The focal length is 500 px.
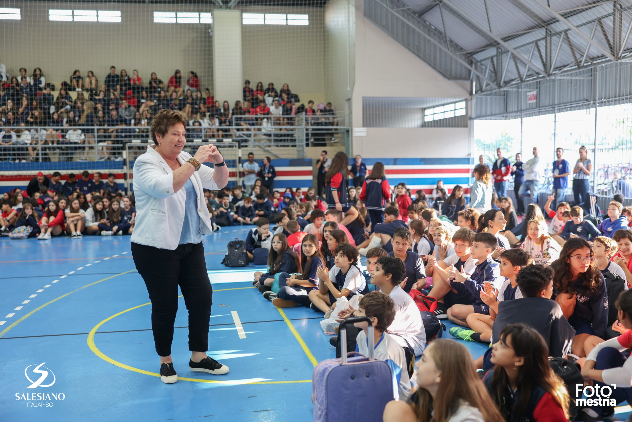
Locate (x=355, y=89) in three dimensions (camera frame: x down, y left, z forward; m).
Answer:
(-4.25, -1.38, 17.75)

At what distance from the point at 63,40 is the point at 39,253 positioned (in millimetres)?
11900

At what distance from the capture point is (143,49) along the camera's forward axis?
19500mm

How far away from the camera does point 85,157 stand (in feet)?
53.9

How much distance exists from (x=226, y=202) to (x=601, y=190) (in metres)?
10.1

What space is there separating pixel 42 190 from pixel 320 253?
36.8 ft

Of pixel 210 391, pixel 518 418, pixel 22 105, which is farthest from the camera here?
pixel 22 105

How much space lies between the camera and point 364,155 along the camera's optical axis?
709 inches

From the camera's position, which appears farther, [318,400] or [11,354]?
[11,354]

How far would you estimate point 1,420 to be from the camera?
3.26 meters

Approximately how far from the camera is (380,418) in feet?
8.40

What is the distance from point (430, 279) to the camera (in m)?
5.95

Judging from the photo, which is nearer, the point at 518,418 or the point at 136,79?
the point at 518,418

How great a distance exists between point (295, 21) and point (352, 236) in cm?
1299

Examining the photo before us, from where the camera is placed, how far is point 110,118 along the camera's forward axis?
57.4 feet

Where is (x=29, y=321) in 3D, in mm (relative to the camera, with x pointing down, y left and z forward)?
(1213, 3141, 5535)

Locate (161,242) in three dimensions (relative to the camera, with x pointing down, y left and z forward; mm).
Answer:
(218, 1060, 3461)

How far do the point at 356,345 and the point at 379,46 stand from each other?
15.9 meters

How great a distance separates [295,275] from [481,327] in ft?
7.72

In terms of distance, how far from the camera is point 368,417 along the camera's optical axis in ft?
8.34

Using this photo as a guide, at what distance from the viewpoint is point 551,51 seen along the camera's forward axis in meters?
14.1

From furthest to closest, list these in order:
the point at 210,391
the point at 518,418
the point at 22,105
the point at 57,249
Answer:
the point at 22,105 > the point at 57,249 > the point at 210,391 > the point at 518,418

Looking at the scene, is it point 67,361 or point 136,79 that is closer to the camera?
point 67,361
